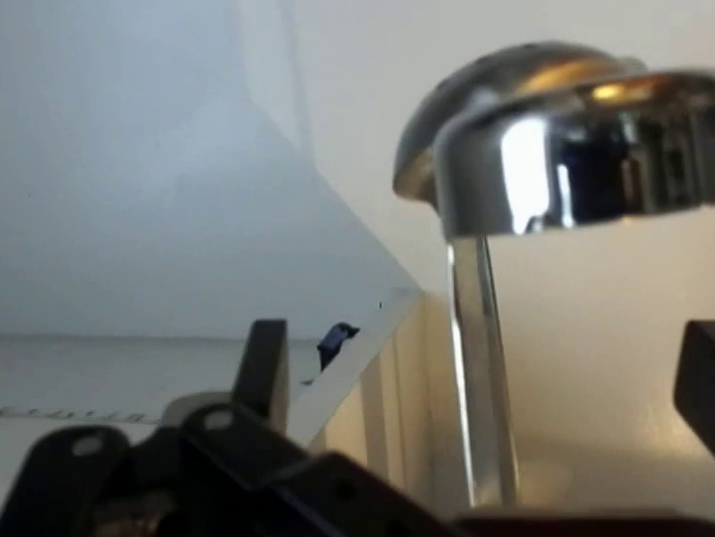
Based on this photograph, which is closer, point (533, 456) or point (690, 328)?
point (690, 328)

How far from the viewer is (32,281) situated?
0.552 metres

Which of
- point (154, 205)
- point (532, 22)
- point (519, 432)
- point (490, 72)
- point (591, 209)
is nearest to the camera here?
point (591, 209)

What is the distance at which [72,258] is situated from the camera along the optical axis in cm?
54.1

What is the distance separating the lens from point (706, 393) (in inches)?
5.86

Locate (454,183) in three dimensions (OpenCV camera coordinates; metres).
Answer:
(0.021, -0.018, 0.157)

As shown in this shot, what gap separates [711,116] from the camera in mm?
141

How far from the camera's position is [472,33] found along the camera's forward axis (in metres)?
0.449

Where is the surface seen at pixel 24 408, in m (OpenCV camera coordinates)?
(-0.182, 0.076, 0.394)

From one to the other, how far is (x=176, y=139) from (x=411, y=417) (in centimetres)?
25.3

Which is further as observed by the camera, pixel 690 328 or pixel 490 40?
pixel 490 40

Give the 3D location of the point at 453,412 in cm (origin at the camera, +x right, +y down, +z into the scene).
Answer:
(6.4, 9.6, 49.0)

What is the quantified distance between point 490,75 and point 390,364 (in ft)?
0.711

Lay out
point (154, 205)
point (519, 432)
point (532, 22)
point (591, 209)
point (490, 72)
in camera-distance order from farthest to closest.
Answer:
point (154, 205) → point (519, 432) → point (532, 22) → point (490, 72) → point (591, 209)

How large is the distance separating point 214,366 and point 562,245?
22.8cm

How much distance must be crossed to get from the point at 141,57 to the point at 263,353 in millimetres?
425

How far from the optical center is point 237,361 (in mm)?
461

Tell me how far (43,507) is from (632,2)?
0.428 metres

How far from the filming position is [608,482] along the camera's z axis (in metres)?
0.469

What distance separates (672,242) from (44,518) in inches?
16.40

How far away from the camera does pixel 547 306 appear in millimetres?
462

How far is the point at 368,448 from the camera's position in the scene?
0.331 meters
